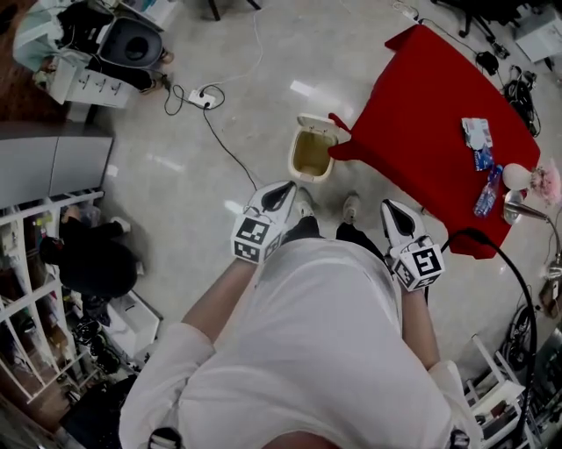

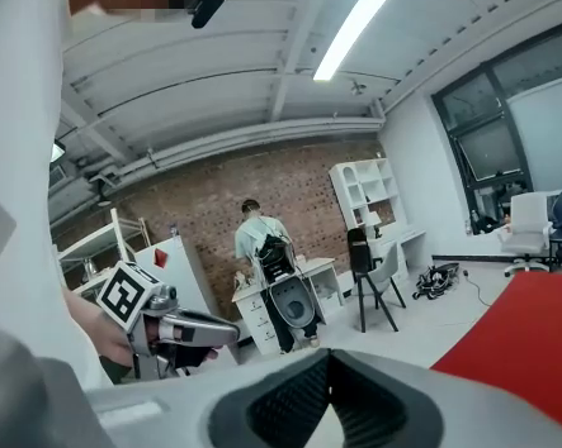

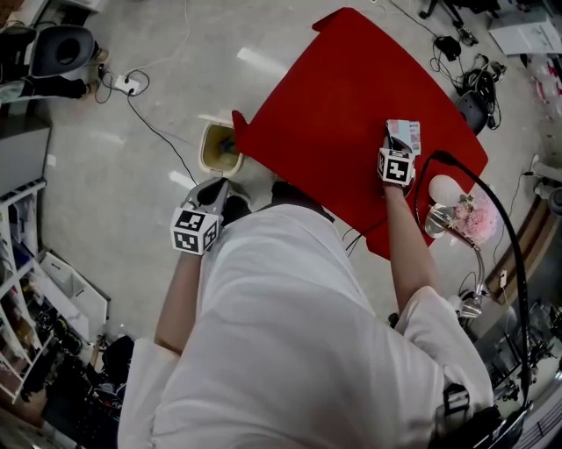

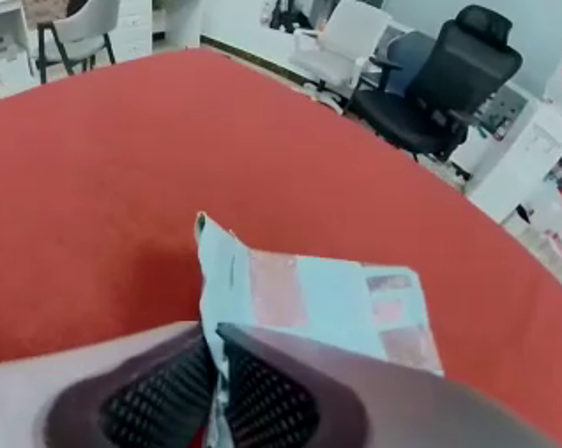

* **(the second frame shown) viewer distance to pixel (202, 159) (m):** 2.56
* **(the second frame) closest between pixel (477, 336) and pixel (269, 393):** pixel (269, 393)
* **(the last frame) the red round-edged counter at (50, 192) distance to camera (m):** 0.13
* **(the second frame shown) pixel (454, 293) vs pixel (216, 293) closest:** pixel (454, 293)
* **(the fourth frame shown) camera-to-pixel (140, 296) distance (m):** 0.12
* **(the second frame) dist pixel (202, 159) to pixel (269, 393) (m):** 2.86
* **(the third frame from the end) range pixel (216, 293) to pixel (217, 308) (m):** 0.21
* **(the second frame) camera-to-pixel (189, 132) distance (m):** 2.47
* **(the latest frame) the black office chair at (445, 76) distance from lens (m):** 1.33
